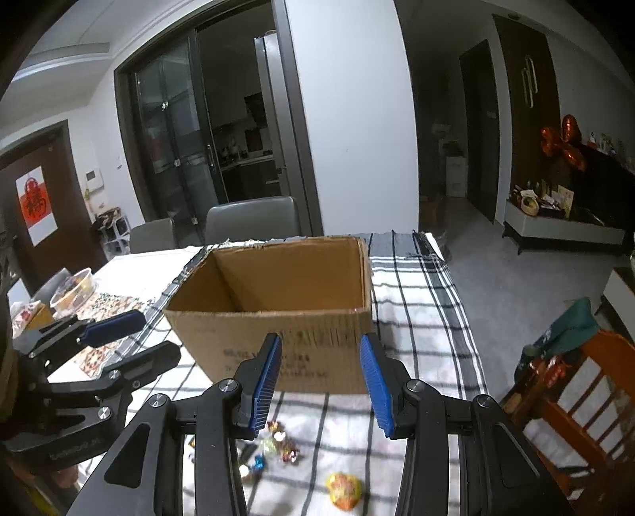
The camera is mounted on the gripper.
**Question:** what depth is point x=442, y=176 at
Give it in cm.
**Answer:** 299.9 centimeters or so.

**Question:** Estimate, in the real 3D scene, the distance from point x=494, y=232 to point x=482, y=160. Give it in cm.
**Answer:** My estimate is 96.1 centimeters.

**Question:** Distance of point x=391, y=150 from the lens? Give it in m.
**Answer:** Somewhere near 1.177 meters.

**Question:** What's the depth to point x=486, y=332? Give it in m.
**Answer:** Its depth is about 1.126 meters.

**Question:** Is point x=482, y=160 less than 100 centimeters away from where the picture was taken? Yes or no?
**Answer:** no

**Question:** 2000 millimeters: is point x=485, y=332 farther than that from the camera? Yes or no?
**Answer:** no

